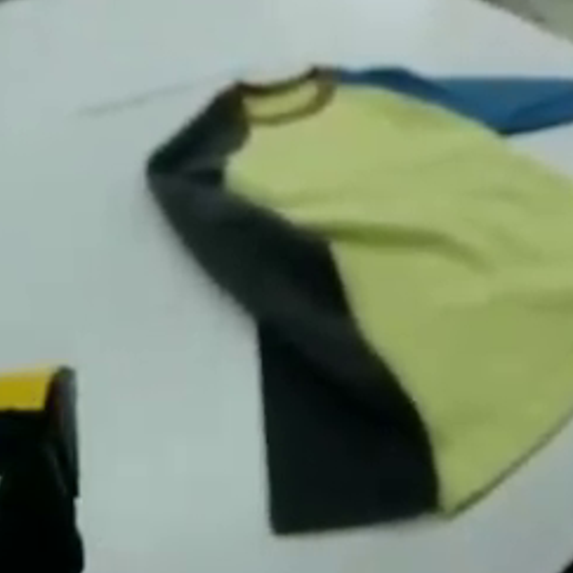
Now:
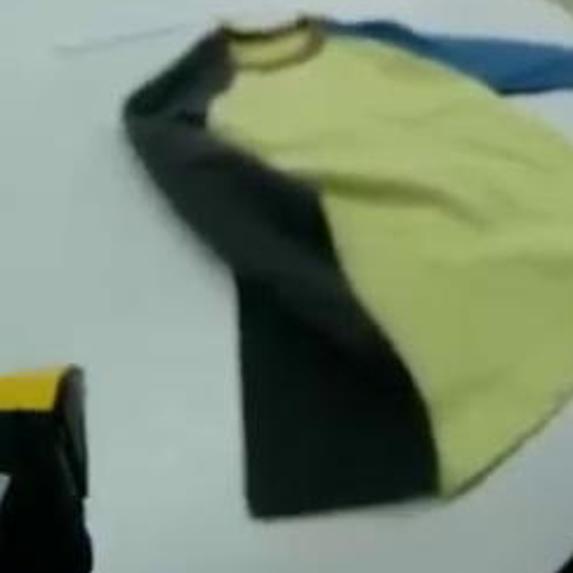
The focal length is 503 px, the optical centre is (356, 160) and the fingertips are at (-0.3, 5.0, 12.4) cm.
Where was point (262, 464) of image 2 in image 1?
[281, 487]
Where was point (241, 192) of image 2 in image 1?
[258, 247]
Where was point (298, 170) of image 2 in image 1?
[310, 223]
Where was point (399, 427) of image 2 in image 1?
[403, 455]
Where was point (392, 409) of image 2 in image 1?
[397, 439]
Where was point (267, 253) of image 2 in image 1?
[282, 303]
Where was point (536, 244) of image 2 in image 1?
[535, 282]
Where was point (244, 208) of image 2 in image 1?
[260, 262]
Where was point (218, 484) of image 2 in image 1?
[239, 505]
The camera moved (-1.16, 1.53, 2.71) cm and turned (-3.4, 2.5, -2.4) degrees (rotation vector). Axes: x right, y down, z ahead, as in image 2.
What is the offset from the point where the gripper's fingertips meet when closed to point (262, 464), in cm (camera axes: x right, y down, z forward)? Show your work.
In image 1: (281, 487)
Lens distortion: too large to triangulate
Estimated depth: about 19.4 cm
Right of the camera: about -4.3 cm
Down from the camera: about 13.7 cm
From the fingertips = (right, down, depth) - fingertips = (-4.3, 13.7, 19.4) - (-0.3, 5.0, 12.4) = (-4.0, 8.7, 7.0) cm
Would closing now pinch that exact spot? no
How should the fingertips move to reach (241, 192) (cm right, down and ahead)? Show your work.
In image 1: (258, 247)
Lens distortion: small
Corrected for the turn = (258, 247) rotated by (3.4, -2.5, 2.4) degrees = (233, 213)
Parallax in y = 213 - 192 = 21 px
Pixels from centre = 213 - 160 = 53 px
Depth = (focal length * move down - pixels from centre * move ahead) / parallax = (503 * 1.53 - 53 * 2.71) / 21 = (769.59 - 143.63) / 21 = 625.96 / 21 = 29.8 cm
Right of the camera: about -7.0 cm
Down from the camera: about 1.9 cm
From the fingertips = (right, down, depth) - fingertips = (-7.0, 1.9, 29.8) - (-0.3, 5.0, 12.4) = (-6.7, -3.1, 17.4) cm
Would closing now pinch that exact spot? no
